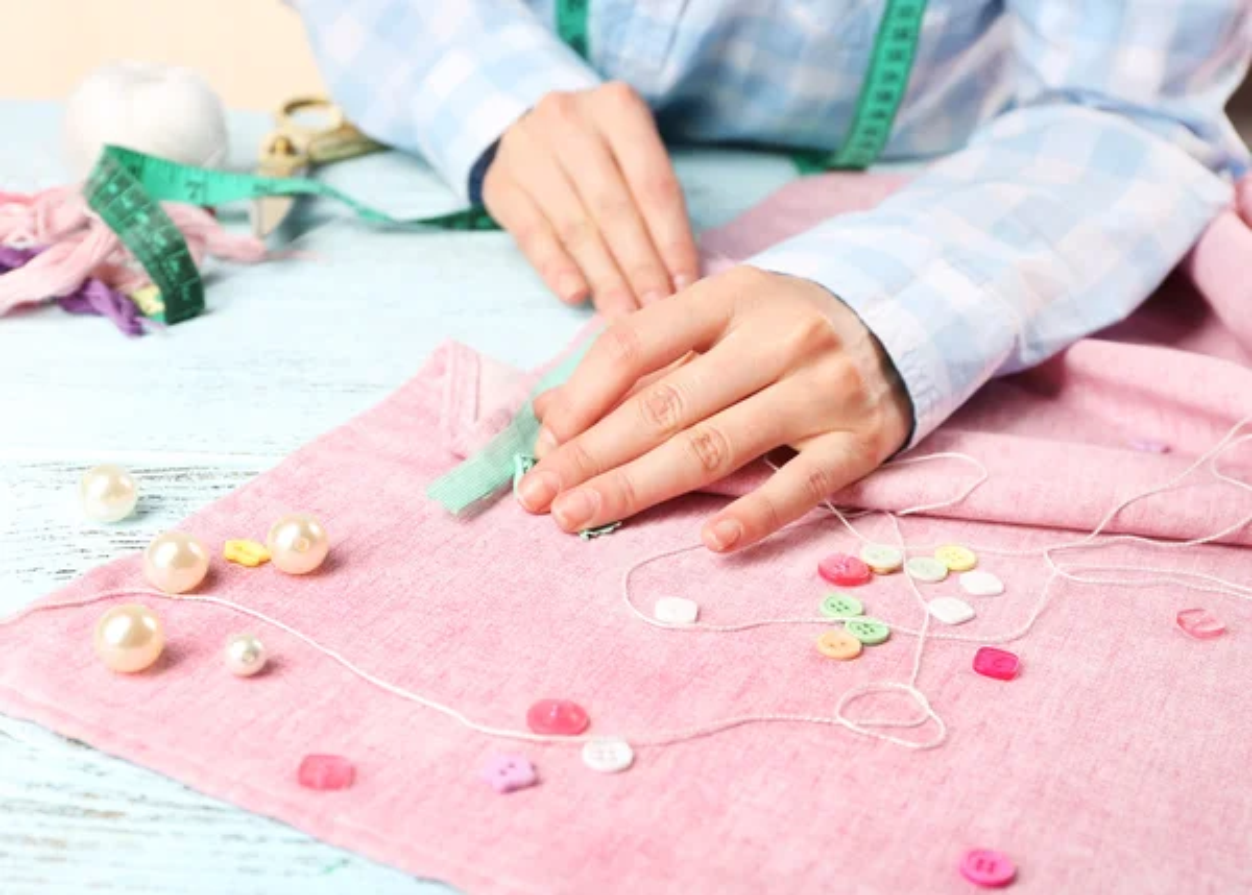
### Please determine whether the spot at (128, 395) is closer to the camera than the white thread spool. (yes/no)
Yes.

### How much is the distance from the spot at (128, 395) to the white thread spool located at (145, 115)? Use centimetres. Digits only.
22.5

### Give the depth of the spot at (30, 218) relative to the camera. Use centimetres. Digits only.
100.8

### The spot at (71, 326) — depth? Use centimetres. Digits only.
97.5

### Distance, the spot at (71, 326) to the spot at (562, 67)? Use centimetres. Digits only.
29.2

### please estimate depth for the spot at (562, 67)
Use centimetres. Digits only.
111.2

